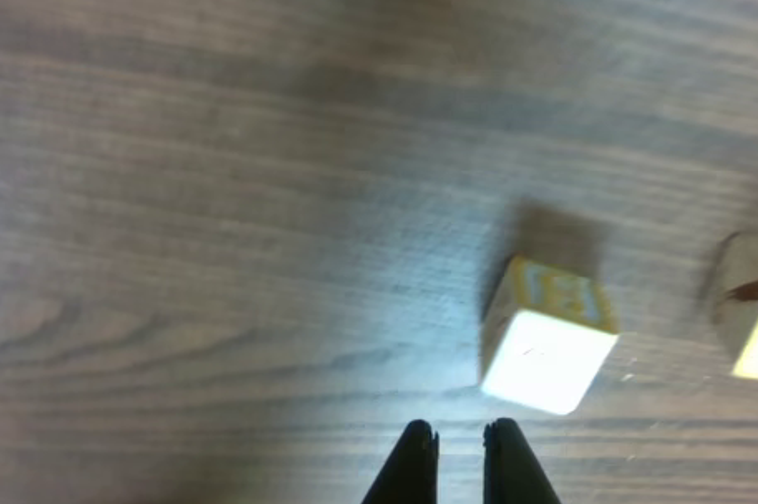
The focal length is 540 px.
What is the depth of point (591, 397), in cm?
19.4
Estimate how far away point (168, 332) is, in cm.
18.9
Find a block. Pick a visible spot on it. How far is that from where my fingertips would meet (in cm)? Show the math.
Where the fingertips would meet: at (448, 449), depth: about 9.5 cm
Block: at (548, 339), depth: about 14.1 cm
Ahead = object depth - fingertip depth = 14.1 - 9.5 = 4.6 cm
Right of the fingertips: about 2.6 cm
Down from the fingertips: about -1.3 cm
Distance = sqrt(ahead^2 + right^2 + down^2) = sqrt(4.6^2 + 2.6^2 + (-1.3)^2) = 5.4 cm
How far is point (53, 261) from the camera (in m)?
0.176
